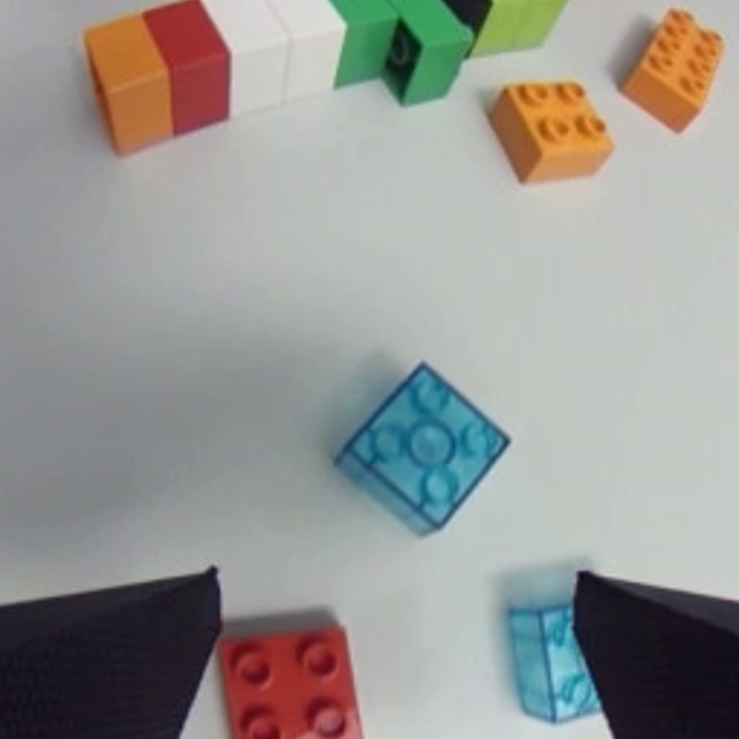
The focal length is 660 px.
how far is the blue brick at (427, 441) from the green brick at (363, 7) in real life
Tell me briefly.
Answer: The distance is about 14.0 cm.
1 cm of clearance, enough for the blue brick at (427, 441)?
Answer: no
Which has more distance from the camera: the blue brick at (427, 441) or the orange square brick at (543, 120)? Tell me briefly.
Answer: The orange square brick sits farther back.
